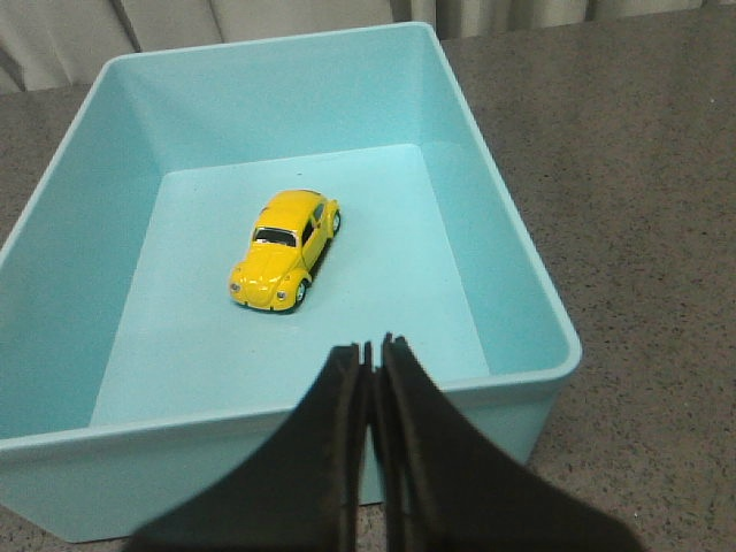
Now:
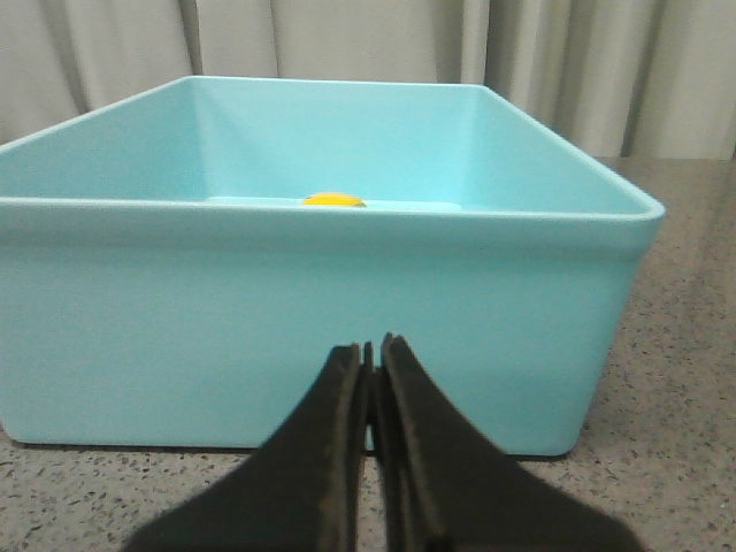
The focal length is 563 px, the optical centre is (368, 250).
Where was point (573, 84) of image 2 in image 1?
out of view
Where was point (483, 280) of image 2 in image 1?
hidden
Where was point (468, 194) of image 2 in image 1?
[426, 140]
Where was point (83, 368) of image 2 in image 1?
[108, 506]
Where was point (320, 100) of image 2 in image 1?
[258, 62]
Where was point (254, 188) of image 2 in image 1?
[209, 157]
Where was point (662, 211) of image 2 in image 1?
[579, 352]
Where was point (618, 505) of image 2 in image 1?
hidden
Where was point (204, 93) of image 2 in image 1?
[136, 75]
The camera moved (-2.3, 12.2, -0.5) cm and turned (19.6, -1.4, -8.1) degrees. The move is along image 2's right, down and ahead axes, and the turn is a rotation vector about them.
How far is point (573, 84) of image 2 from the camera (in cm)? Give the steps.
In image 1: out of view, so can't triangulate
Depth ≈ 68.7 cm
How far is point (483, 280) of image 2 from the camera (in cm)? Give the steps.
In image 1: hidden, so can't triangulate
Depth ≈ 17.8 cm
